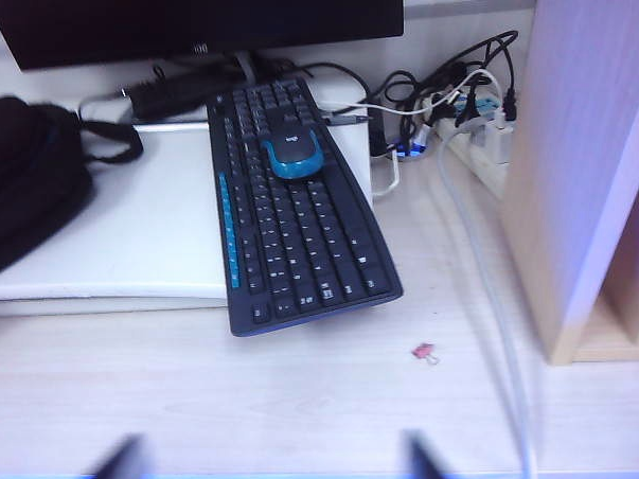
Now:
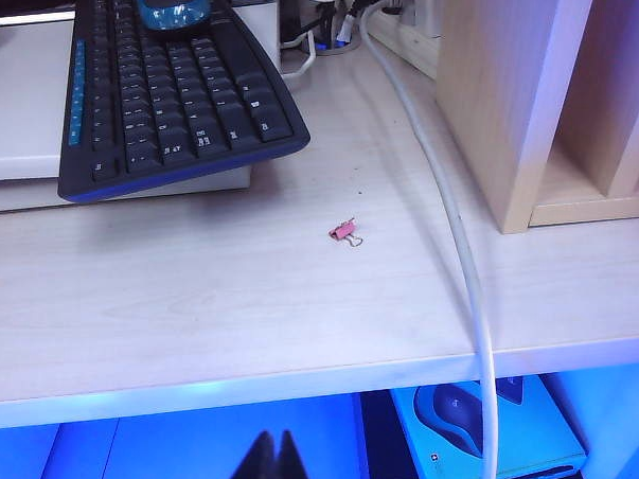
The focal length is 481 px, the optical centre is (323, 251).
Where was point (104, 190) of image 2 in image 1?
[261, 330]
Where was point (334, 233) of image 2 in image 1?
[416, 352]
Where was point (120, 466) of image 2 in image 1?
hidden
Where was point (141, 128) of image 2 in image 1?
[282, 277]
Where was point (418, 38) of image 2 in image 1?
[486, 162]
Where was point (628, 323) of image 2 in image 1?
out of view
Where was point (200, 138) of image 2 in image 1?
[325, 290]
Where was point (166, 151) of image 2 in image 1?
[302, 301]
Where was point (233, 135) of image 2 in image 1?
[348, 289]
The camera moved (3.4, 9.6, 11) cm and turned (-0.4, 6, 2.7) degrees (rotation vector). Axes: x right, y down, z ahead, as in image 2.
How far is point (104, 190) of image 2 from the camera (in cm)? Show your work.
In image 1: (261, 330)
Lens distortion: small
Without the rotation = (261, 330) rotated by (0.4, -6, -2.7) degrees = (213, 332)
Parallax in y = 332 - 190 = 142 px
Pixels from centre = 332 - 251 = 81 px
Depth = (focal length · move down - pixels from centre · move ahead) / parallax = (481 · 9.6 - 81 · 11) / 142 = (4617.6 - 891) / 142 = 3726.6 / 142 = 26.2 cm
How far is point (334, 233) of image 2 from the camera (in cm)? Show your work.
In image 1: (416, 352)
Lens distortion: small
Without the rotation = (416, 352) rotated by (0.4, -6, -2.7) degrees = (369, 344)
Parallax in y = 344 - 233 = 111 px
Pixels from centre = 344 - 251 = 93 px
Depth = (focal length · move down - pixels from centre · move ahead) / parallax = (481 · 9.6 - 93 · 11) / 111 = (4617.6 - 1023) / 111 = 3594.6 / 111 = 32.4 cm
